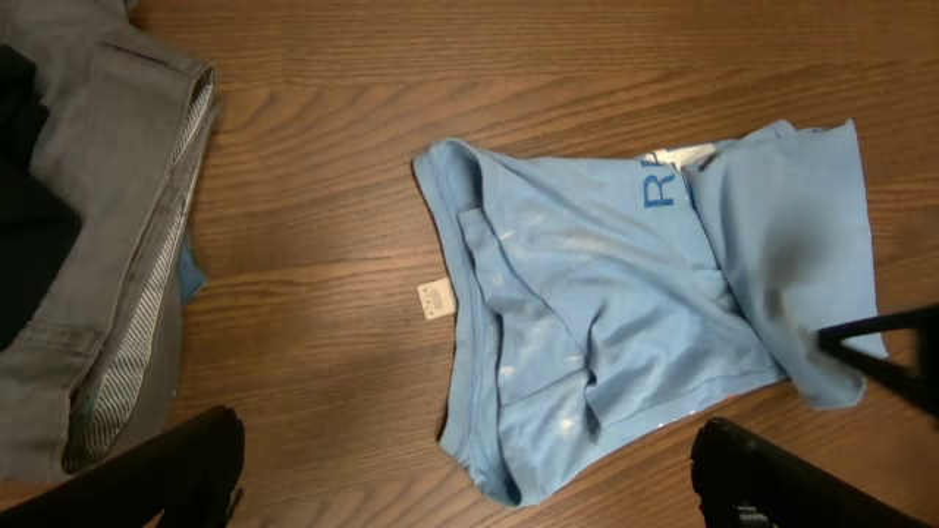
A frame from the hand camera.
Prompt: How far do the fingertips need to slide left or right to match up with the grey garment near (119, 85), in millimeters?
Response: 175 to the left

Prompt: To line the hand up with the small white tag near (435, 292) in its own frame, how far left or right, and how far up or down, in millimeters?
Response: 26 to the left and 101 down

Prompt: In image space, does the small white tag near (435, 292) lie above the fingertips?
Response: yes

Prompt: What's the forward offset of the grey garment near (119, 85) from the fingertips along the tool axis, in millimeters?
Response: 180

